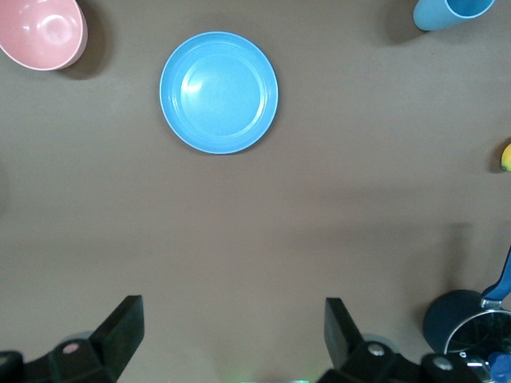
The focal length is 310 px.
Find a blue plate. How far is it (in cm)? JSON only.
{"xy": [219, 92], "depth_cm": 53.4}
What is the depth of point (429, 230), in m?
0.606
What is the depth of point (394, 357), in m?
0.101
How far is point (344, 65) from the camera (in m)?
0.537
